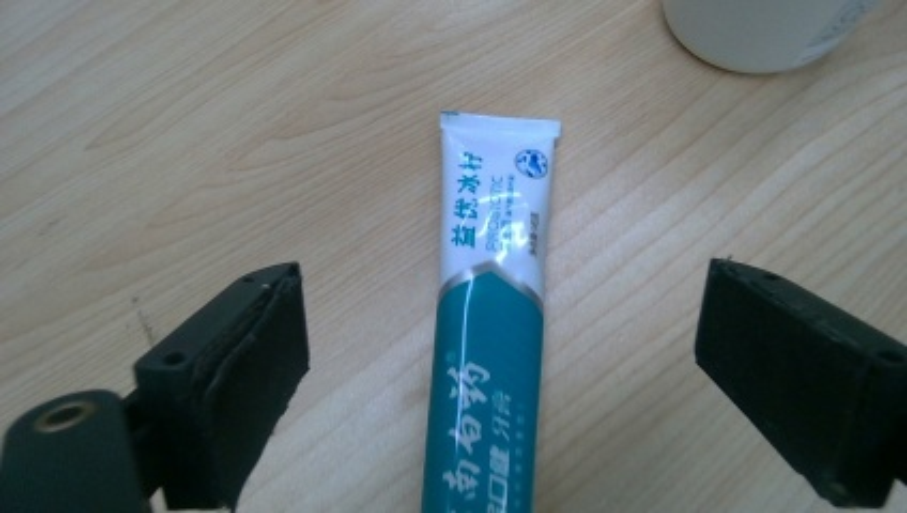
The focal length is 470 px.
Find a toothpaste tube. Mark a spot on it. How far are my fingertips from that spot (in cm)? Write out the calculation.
Where the fingertips would meet: at (493, 287), depth: about 11.4 cm
Toothpaste tube: at (499, 148), depth: about 17.1 cm
Ahead = object depth - fingertip depth = 17.1 - 11.4 = 5.7 cm
Right of the fingertips: about 0.7 cm
Down from the fingertips: about -4.7 cm
Straight-line distance = sqrt(ahead^2 + right^2 + down^2) = sqrt(5.7^2 + 0.7^2 + (-4.7)^2) = 7.4 cm
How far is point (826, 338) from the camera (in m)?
0.067
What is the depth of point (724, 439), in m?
0.144
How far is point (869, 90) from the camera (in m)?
0.174
